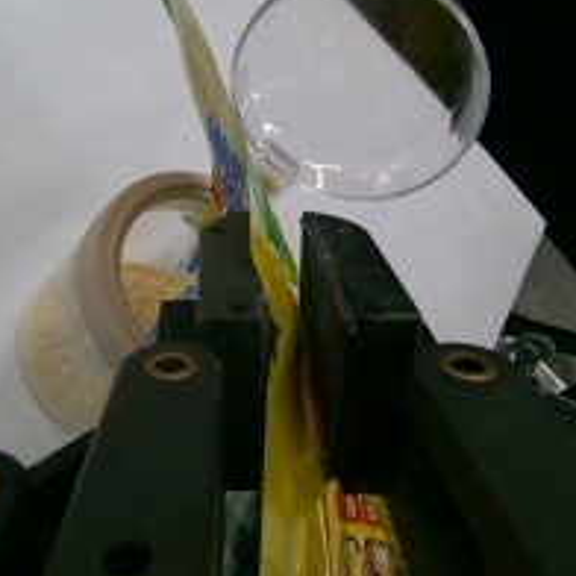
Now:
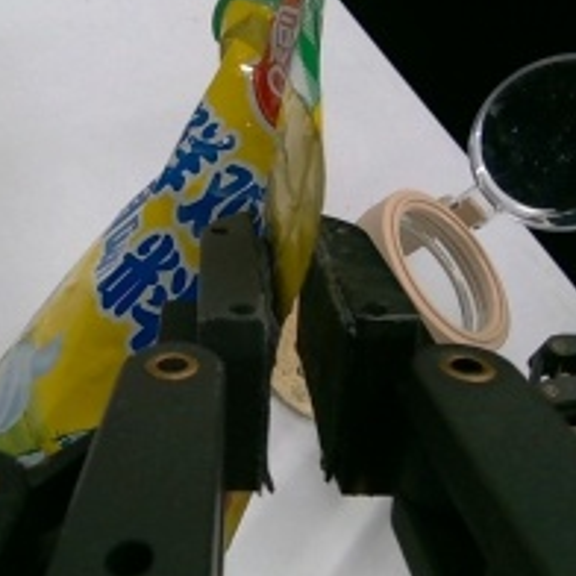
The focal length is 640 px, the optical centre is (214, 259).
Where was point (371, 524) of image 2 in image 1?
hidden
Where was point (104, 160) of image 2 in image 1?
out of view
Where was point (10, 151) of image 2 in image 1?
out of view
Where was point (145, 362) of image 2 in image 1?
on the gripper
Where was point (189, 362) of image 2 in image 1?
on the gripper
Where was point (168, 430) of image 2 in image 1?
on the gripper
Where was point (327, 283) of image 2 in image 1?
on the gripper
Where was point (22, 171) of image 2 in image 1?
out of view
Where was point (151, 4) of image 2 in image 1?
out of view
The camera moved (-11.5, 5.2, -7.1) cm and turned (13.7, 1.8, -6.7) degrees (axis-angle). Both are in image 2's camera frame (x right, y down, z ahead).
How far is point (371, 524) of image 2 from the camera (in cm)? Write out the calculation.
In image 1: hidden, so can't triangulate
Depth ≈ 31.1 cm
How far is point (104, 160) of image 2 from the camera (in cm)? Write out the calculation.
In image 1: out of view, so can't triangulate
Depth ≈ 32.7 cm
